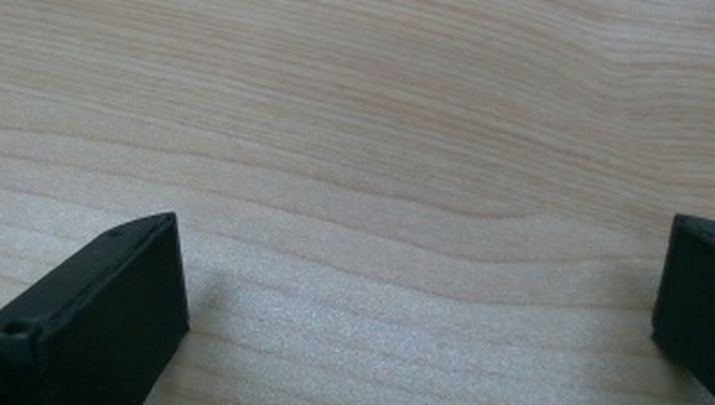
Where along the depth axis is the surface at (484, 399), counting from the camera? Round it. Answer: 9 centimeters
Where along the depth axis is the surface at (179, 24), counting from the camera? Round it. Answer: 14 centimeters
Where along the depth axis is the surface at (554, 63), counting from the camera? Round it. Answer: 13 centimeters
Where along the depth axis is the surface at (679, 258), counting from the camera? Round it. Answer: 8 centimeters
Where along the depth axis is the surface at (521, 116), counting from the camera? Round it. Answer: 12 centimeters
